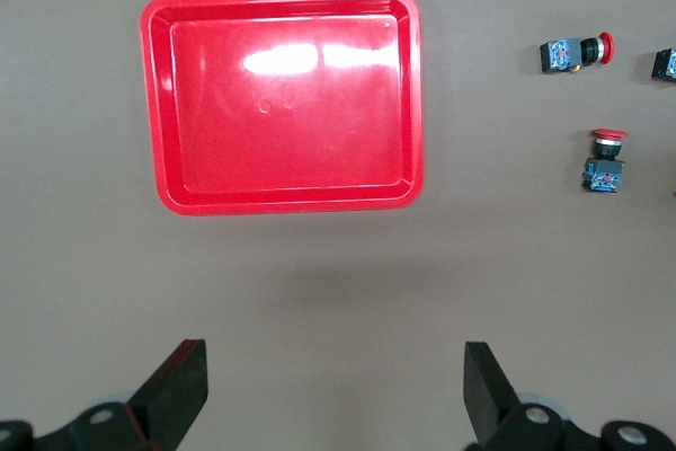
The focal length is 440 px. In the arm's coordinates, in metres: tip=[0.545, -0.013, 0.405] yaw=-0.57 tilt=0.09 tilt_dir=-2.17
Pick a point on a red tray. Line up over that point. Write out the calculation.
Red tray: pixel (284, 95)
Spot straight below the gripper: (356, 178)
Error right in the image ~ -0.089 m
Error up in the image ~ 0.108 m
Image right, in the arm's axes = (cos(yaw), sin(yaw)) = (cos(-0.57), sin(-0.57)) = (0.842, -0.540)
Image up, in the arm's axes = (-sin(yaw), cos(yaw)) = (0.540, 0.842)
Move = error right * image right + error up * image up = -0.089 * (0.842, -0.540) + 0.108 * (0.540, 0.842) = (-0.017, 0.139) m
New position = tip + move = (0.545, -0.013) + (-0.017, 0.139) = (0.528, 0.126) m
Length of the move = sqrt((-0.017)**2 + 0.139**2) = 0.140 m
Lined up before moving (within 0.02 m)? 0.140 >= 0.02, so no
